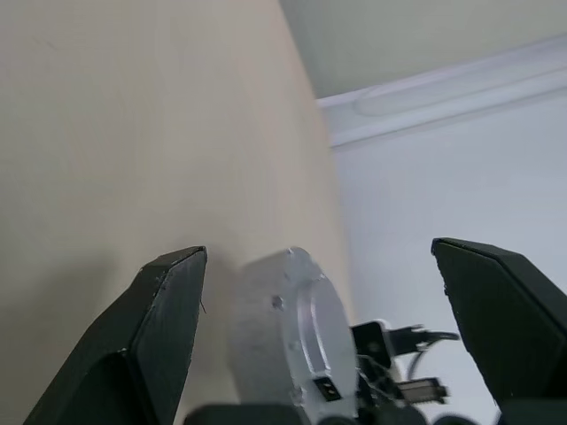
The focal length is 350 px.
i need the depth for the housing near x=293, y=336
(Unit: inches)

5.4

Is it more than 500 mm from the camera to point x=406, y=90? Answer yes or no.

yes

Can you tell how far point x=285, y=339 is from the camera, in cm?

13.3

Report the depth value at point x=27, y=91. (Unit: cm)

11.0

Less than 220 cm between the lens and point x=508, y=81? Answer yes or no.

yes

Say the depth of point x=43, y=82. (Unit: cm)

11.6

